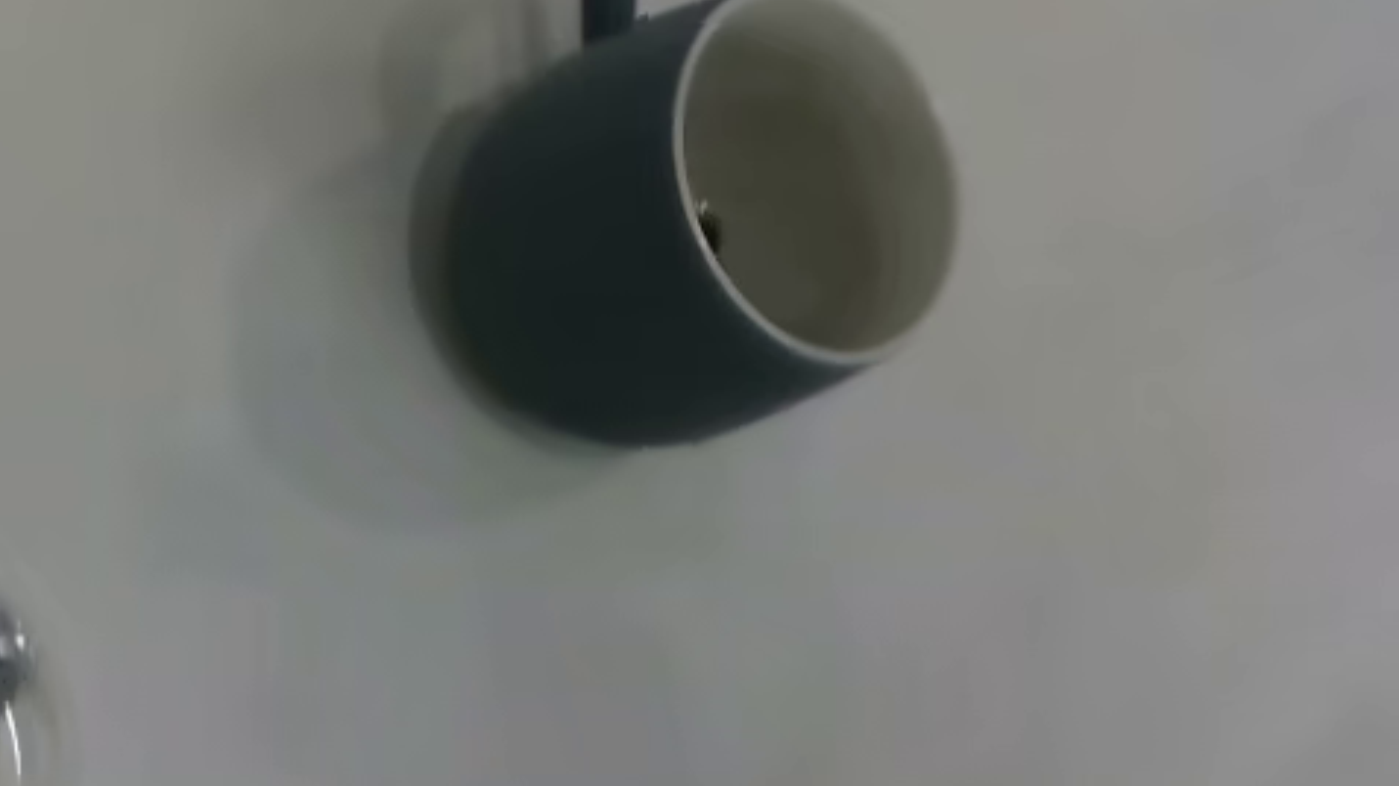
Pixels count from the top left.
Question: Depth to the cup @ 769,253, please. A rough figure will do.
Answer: Somewhere near 42 centimetres.

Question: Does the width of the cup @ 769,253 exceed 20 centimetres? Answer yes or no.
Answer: no

